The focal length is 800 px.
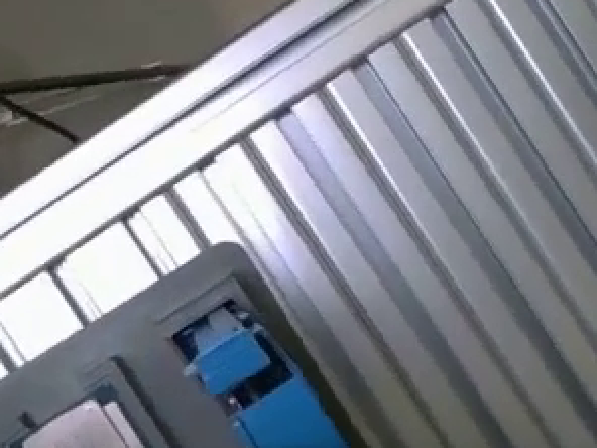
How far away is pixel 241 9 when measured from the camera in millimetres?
1172

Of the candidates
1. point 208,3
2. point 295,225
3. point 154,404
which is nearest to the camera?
point 154,404

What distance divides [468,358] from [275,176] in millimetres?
116

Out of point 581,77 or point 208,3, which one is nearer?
point 581,77

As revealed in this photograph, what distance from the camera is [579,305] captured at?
14.50 inches

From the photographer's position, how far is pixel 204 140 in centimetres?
35.0

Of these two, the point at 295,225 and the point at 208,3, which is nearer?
the point at 295,225

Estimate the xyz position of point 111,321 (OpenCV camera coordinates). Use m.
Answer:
(-0.080, 0.042, 0.334)

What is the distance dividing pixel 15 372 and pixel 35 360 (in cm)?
1.0

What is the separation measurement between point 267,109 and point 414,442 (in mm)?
159

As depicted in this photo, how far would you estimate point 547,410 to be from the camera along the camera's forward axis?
36.4 centimetres

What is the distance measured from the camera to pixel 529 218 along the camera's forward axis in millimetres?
368

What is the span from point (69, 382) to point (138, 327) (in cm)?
3.7

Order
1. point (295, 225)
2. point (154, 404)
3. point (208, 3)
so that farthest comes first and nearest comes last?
point (208, 3) > point (295, 225) > point (154, 404)

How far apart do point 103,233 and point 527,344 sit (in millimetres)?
192

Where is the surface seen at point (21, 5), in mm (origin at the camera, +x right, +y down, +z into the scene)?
(-403, -320, 1132)

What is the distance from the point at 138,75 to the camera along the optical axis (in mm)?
1041

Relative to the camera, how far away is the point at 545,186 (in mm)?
370

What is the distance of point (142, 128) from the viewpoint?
347mm

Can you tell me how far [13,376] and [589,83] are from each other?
28.3 cm

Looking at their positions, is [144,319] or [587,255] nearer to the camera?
[144,319]

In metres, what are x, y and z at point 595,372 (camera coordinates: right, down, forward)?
(0.129, 0.066, 0.368)

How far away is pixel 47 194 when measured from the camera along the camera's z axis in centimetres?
34.1
